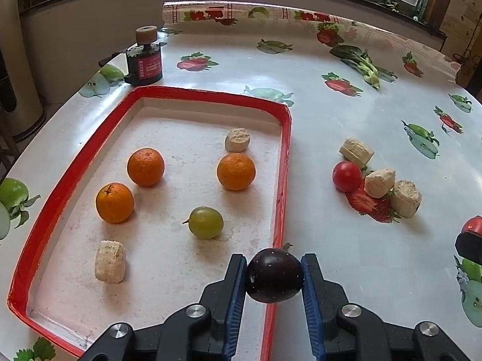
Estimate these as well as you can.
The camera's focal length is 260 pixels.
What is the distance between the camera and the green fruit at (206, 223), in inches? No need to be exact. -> 8 inches
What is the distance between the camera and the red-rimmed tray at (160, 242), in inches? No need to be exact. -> 8 inches
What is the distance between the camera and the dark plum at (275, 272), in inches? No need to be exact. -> 4 inches
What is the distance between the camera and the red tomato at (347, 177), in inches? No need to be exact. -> 10 inches
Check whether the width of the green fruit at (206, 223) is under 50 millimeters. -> yes
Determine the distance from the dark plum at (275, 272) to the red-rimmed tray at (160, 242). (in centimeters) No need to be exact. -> 13 centimeters
